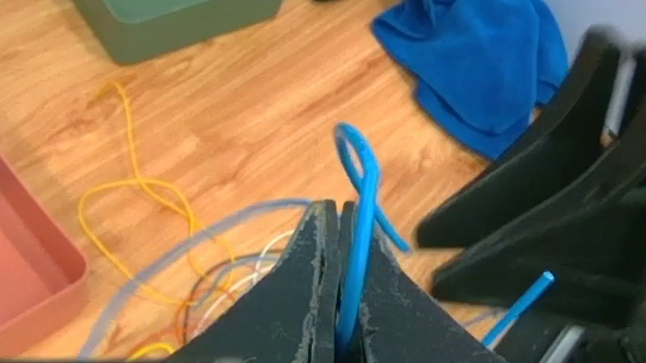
Compute the depth of the spot at pixel 155,196 in camera coordinates.
Answer:
roughly 62.1 centimeters
how far away is the spot at pixel 37,183 from the camera in this shot
Answer:
roughly 59.8 centimeters
How far into the scene is the spot at pixel 262,334, counting from the camera?
Answer:
roughly 8.5 centimeters
How far is the spot at pixel 326,162 from the spot at pixel 297,276?
Answer:
roughly 58.1 centimeters
Which is the far one, the spot at pixel 326,162 or the spot at pixel 140,271?
Answer:
the spot at pixel 326,162
Now determine: the spot at pixel 228,179 or the spot at pixel 297,276, which is farther from the camera?
Answer:
the spot at pixel 228,179
